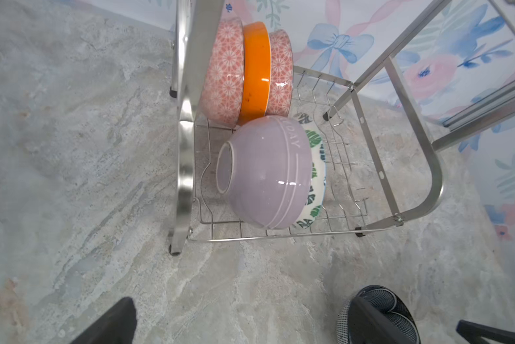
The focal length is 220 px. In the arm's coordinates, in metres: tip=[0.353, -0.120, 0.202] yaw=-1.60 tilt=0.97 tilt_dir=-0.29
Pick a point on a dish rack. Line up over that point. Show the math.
Dish rack: pixel (206, 222)
Where the gripper would land: (185, 303)
Gap right in the image ~ 0.018 m
Gap up in the image ~ 0.091 m
Image right, in the arm's axes = (cos(yaw), sin(yaw)) = (cos(-1.60), sin(-1.60)) = (-0.029, -1.000)
Image up, in the arm's axes = (-sin(yaw), cos(yaw)) = (1.000, -0.029)
Move = gap right * image right + gap up * image up = 0.018 * (-0.029, -1.000) + 0.091 * (1.000, -0.029) = (0.090, -0.021) m
Goal = tip + move = (0.353, -0.120) + (0.090, -0.021) = (0.443, -0.141) m
Length of the move = sqrt(0.090**2 + (-0.021)**2) = 0.092 m
Lined up before the move (within 0.02 m)? 0.092 >= 0.02, so no
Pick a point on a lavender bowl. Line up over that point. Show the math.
Lavender bowl: pixel (263, 162)
Where the gripper would land: (185, 303)
Gap right in the image ~ 0.038 m
Gap up in the image ~ 0.103 m
Image right, in the arm's axes = (cos(yaw), sin(yaw)) = (cos(-1.60), sin(-1.60)) = (-0.029, -1.000)
Image up, in the arm's axes = (-sin(yaw), cos(yaw)) = (1.000, -0.029)
Move = gap right * image right + gap up * image up = 0.038 * (-0.029, -1.000) + 0.103 * (1.000, -0.029) = (0.102, -0.041) m
Goal = tip + move = (0.353, -0.120) + (0.102, -0.041) = (0.455, -0.161) m
Length of the move = sqrt(0.102**2 + (-0.041)**2) = 0.110 m
Lined up before the move (within 0.02 m)? 0.110 >= 0.02, so no
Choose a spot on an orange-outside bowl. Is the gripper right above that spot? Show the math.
Orange-outside bowl: pixel (254, 32)
Where the gripper would land: (185, 303)
Gap right in the image ~ 0.027 m
Gap up in the image ~ 0.242 m
Image right, in the arm's axes = (cos(yaw), sin(yaw)) = (cos(-1.60), sin(-1.60)) = (-0.029, -1.000)
Image up, in the arm's axes = (-sin(yaw), cos(yaw)) = (1.000, -0.029)
Move = gap right * image right + gap up * image up = 0.027 * (-0.029, -1.000) + 0.242 * (1.000, -0.029) = (0.241, -0.034) m
Goal = tip + move = (0.353, -0.120) + (0.241, -0.034) = (0.594, -0.154) m
Length of the move = sqrt(0.241**2 + (-0.034)**2) = 0.243 m
Lined up (within 0.02 m)? 0.243 >= 0.02, so no
